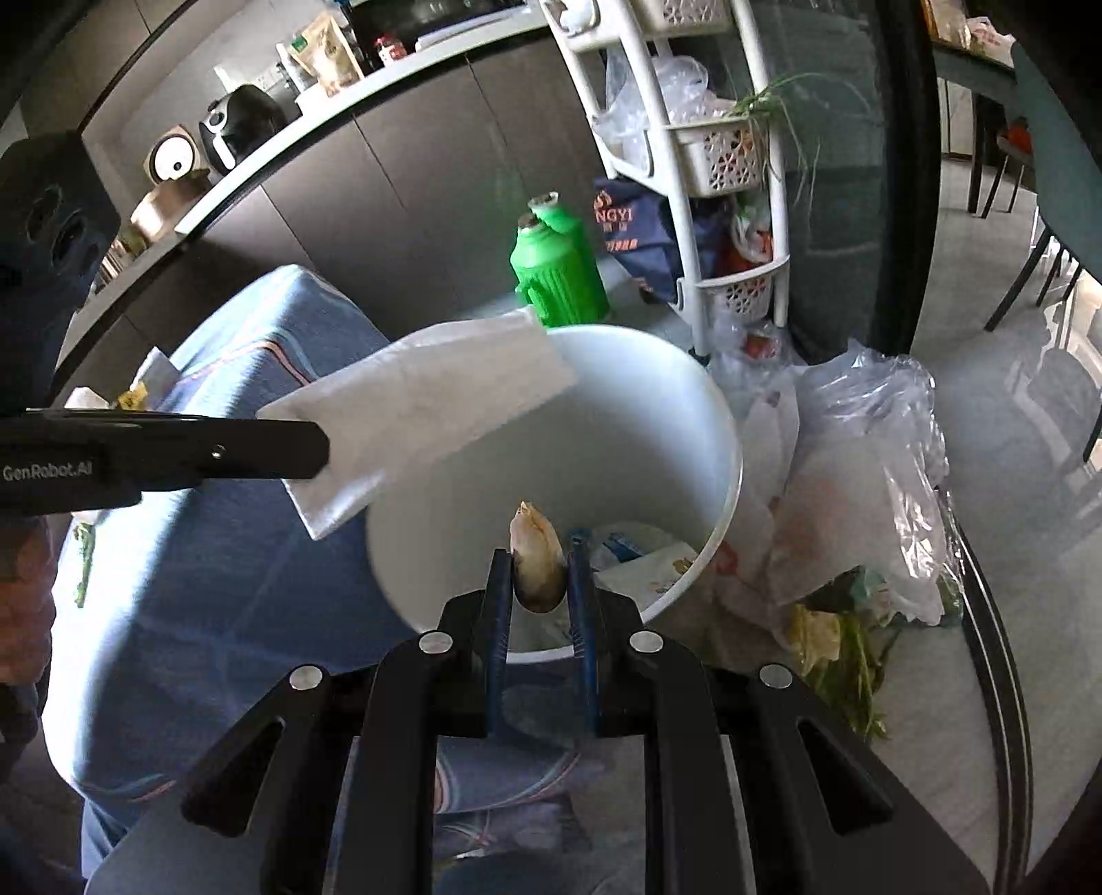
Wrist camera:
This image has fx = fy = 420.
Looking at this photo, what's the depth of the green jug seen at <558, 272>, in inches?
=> I'd estimate 29.6 in.
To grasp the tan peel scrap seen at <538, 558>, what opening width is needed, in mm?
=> Best guess: 15 mm.
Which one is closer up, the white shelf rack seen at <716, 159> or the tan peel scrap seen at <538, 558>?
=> Going with the tan peel scrap.
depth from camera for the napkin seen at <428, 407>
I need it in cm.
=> The camera is 15.0 cm from the napkin seen at <428, 407>.
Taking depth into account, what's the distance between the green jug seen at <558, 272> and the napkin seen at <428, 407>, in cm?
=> 69.5 cm or so.
